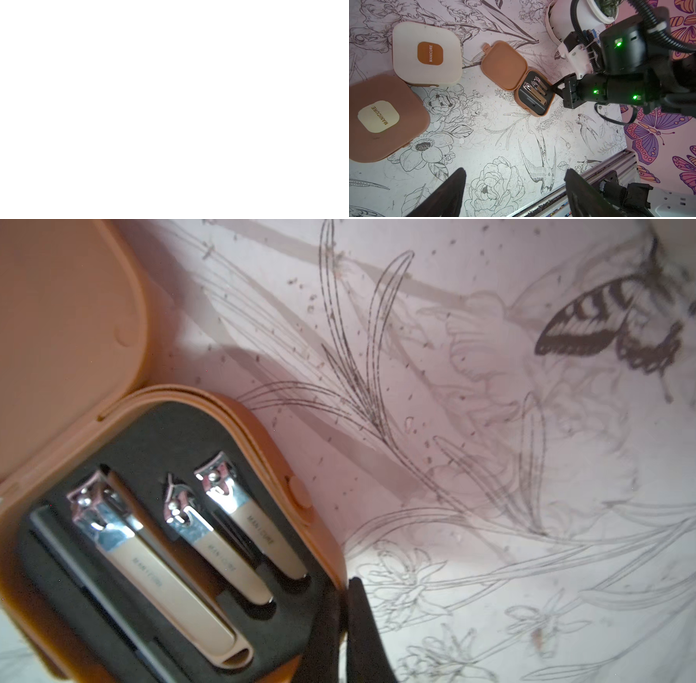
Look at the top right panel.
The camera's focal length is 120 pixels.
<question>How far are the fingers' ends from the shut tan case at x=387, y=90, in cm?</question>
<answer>Approximately 24.3 cm</answer>
